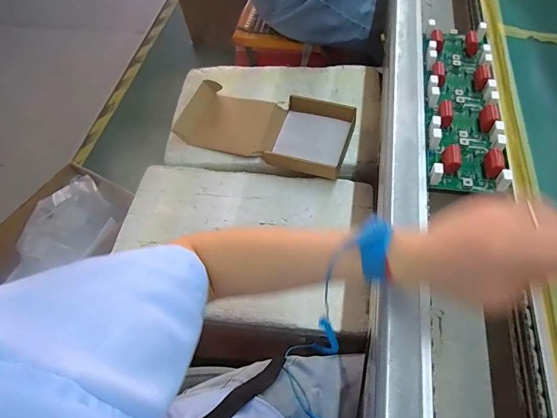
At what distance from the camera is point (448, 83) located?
50.2 centimetres

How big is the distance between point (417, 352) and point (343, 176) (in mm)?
455

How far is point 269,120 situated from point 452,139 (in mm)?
414

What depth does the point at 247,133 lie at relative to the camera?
76.9 centimetres

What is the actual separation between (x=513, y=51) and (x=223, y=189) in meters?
0.538

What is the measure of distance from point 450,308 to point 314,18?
30.54 inches

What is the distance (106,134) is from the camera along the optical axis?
171.1 centimetres

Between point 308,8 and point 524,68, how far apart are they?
1.870 feet

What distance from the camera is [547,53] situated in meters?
0.507

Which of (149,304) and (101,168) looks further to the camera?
(101,168)

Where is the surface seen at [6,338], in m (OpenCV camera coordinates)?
(-0.108, 0.051, 0.160)

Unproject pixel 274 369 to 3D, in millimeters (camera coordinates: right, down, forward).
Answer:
(-4, 217, 513)

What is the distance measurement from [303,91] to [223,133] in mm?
210

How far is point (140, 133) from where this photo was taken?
1847 millimetres

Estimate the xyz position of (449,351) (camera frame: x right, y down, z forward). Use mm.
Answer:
(202, 167, 427)

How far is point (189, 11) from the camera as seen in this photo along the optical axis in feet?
5.737

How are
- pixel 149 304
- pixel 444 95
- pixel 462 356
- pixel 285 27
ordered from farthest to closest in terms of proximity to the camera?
pixel 285 27 > pixel 444 95 > pixel 462 356 > pixel 149 304

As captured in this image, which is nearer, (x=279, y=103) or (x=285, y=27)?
(x=279, y=103)

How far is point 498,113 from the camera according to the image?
437 millimetres

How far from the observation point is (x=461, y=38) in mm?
545

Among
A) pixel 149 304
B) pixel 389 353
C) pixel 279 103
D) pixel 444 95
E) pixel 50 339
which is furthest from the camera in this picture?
pixel 279 103

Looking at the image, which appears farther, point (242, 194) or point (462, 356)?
point (242, 194)

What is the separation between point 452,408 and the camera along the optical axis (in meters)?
0.404
